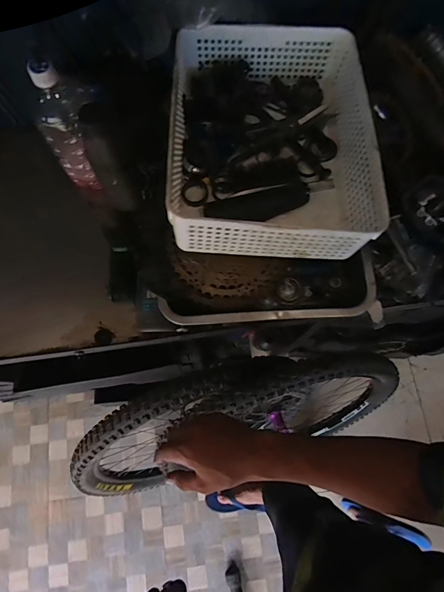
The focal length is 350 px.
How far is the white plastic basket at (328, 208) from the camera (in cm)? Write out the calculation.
Edge pixels: (276, 26), (276, 257)
True size ≈ 30.9 cm
Size in the image = 257 − 26 = 231 px
Depth = focal length × true size / size in the image = 350 × 30.9 / 231 = 46.8 cm
